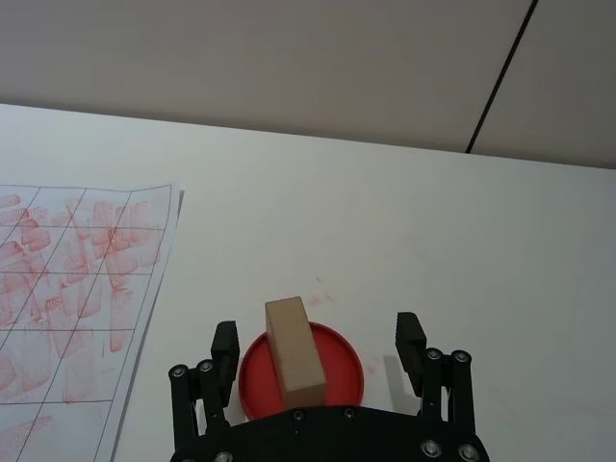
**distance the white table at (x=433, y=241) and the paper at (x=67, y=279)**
10.0 in.

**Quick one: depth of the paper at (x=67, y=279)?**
9.1 in.

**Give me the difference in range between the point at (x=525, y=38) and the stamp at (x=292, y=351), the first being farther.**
6.0 in.

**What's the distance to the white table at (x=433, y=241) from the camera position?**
11.5 in.

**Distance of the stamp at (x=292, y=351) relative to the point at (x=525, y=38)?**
12.9 in.

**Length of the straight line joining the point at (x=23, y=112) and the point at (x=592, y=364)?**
19.1 in.

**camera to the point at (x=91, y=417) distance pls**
7.2 in.

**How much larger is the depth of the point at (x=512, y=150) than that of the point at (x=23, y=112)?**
2.3 in.

